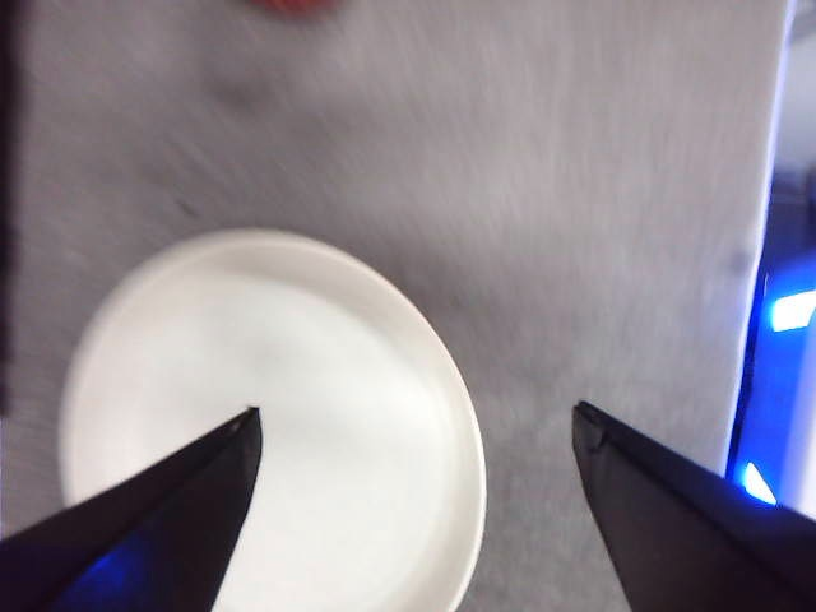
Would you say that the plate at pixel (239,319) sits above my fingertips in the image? yes
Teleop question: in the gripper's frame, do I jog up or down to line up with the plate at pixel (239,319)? down
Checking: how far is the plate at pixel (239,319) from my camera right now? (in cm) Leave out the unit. 27.2
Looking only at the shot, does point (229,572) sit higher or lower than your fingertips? lower
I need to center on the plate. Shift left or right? left
